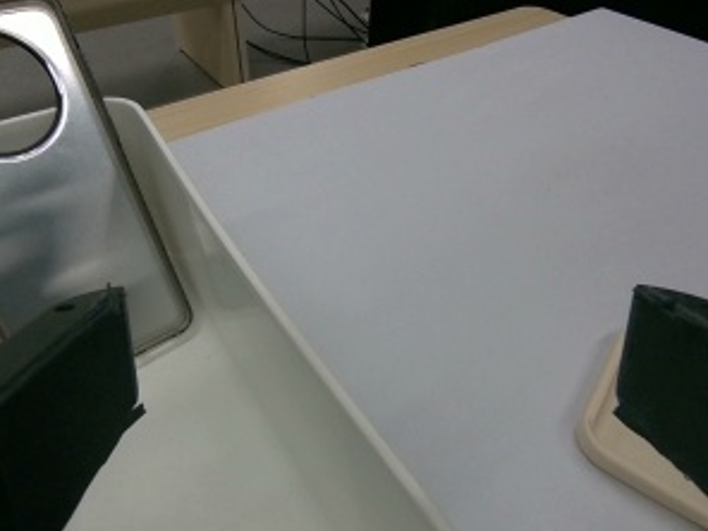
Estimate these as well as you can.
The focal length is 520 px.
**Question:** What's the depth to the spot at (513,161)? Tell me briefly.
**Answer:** Roughly 383 millimeters.

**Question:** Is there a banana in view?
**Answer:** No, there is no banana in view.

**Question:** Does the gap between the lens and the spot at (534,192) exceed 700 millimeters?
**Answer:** no

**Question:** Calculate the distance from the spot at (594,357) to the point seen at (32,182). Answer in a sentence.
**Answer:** I get 273 millimeters.

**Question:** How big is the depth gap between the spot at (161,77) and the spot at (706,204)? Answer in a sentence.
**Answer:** The gap is 1594 millimeters.

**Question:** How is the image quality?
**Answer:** The image is somewhat dim and slightly soft, but the main objects are still clear.

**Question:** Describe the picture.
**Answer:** Two dark gripper fingers frame a view of a white bin holding a shiny metal panel with a round hole, next to a pale table surface with a beige tray-like object at the right edge.

